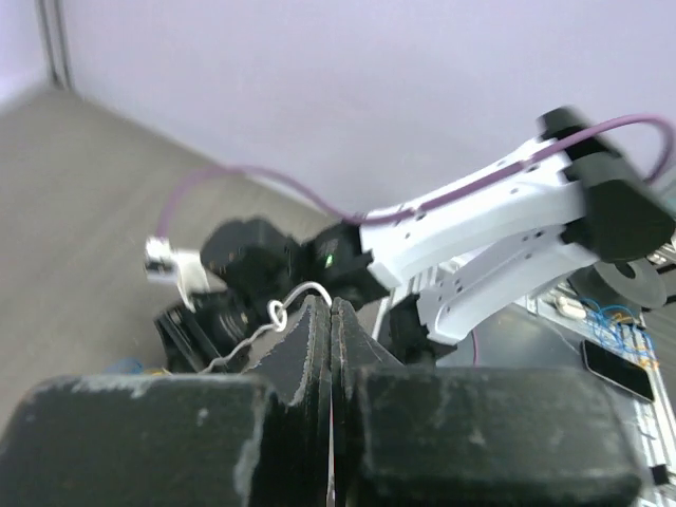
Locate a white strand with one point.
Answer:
(277, 313)

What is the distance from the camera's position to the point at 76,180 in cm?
63.5

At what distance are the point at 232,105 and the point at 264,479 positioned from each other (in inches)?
30.55

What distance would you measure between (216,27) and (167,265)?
17.14 inches

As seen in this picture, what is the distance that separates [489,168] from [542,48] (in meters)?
0.328

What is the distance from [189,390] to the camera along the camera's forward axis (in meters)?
0.033

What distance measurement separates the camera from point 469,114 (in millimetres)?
641

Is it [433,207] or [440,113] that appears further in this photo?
[440,113]

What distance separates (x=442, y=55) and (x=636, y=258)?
0.394m

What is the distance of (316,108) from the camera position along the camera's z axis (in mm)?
697

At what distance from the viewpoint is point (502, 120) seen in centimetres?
63.4

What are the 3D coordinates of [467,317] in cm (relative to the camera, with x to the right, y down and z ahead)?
(14.3, 6.9, 46.3)

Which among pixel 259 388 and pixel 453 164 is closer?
pixel 259 388

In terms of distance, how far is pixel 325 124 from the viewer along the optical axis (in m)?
0.711

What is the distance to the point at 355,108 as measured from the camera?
67.9 centimetres

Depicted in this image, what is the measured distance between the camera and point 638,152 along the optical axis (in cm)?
62.6

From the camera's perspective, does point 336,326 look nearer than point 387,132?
Yes

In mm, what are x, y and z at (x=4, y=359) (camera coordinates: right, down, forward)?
(-369, 115, 453)
